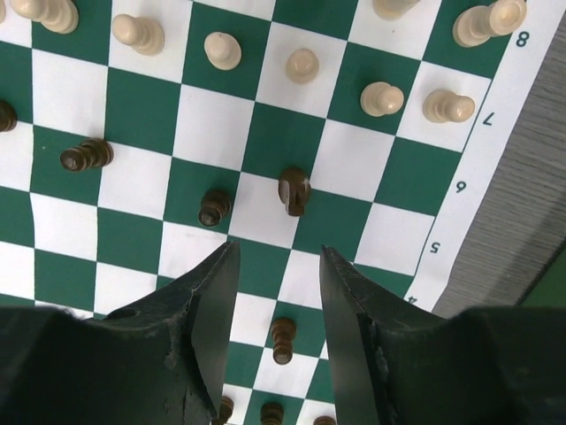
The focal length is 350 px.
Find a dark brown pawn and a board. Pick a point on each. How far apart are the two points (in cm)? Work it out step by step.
Dark brown pawn: pixel (93, 154), depth: about 16.9 cm
Board: pixel (93, 239), depth: about 19.9 cm
Gap in the image plane: about 4.7 cm
Depth gap = 19.9 - 16.9 = 3.0 cm
Distance = sqrt(gap in the image plane^2 + depth gap^2) = sqrt(4.7^2 + 3.0^2) = 5.6 cm
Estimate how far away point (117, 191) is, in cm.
18.9
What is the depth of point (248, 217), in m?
0.19
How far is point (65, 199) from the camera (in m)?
0.19
